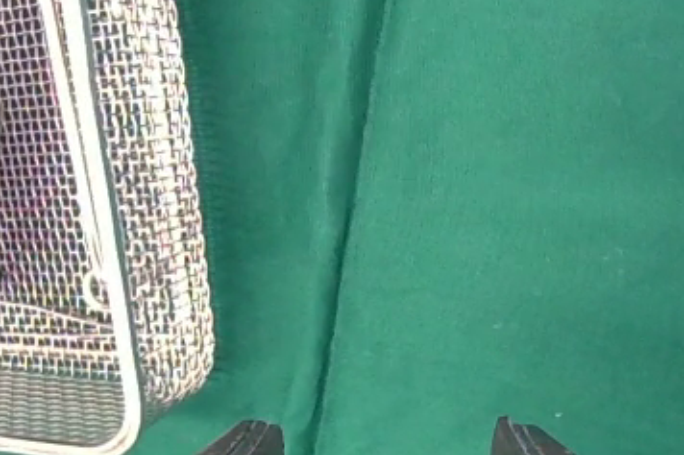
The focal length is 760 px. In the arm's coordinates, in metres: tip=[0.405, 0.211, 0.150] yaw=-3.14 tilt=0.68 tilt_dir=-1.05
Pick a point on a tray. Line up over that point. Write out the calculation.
Tray: pixel (171, 221)
Going straight down, the gripper lands at: (520, 283)
Error right in the picture ≈ -0.126 m
Error up in the picture ≈ 0.019 m
Picture right, in the arm's axes = (cos(yaw), sin(yaw)) = (cos(-3.14), sin(-3.14)) = (-1.000, -0.002)
Picture up, in the arm's axes = (-sin(yaw), cos(yaw)) = (0.002, -1.000)
Move = error right × picture right + error up × picture up = -0.126 × (-1.000, -0.002) + 0.019 × (0.002, -1.000) = (0.126, -0.019) m
Target = tip + move = (0.405, 0.211) + (0.126, -0.019) = (0.531, 0.192) m
Length of the move = √(0.126² + (-0.019)²) = 0.127 m
Lined up before moving (within 0.02 m)? 0.127 ≥ 0.02, so no
